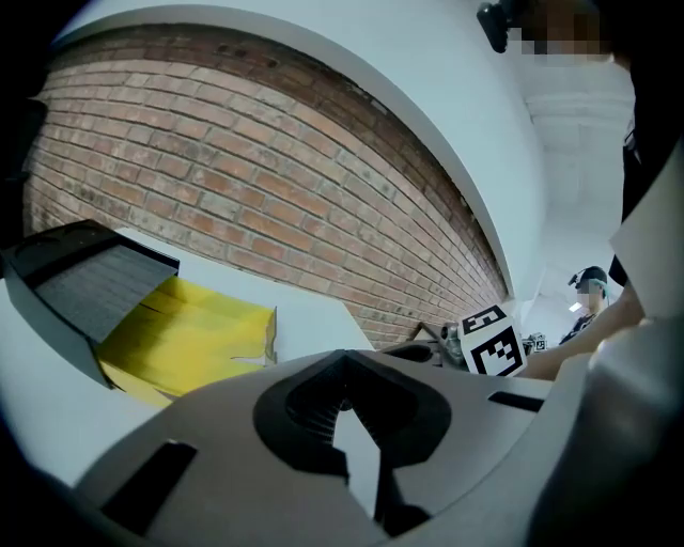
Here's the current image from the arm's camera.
Does the gap between the lens and the point at (283, 279) exceed 1100 mm?
Answer:
No
How far into the scene is the point at (371, 197), counting from the camera?
Answer:
517 mm
quick q: the point at (265, 206) under 190 mm from the cam?
Answer:
No
What is the depth value of the point at (298, 248)?
Answer:
493 mm
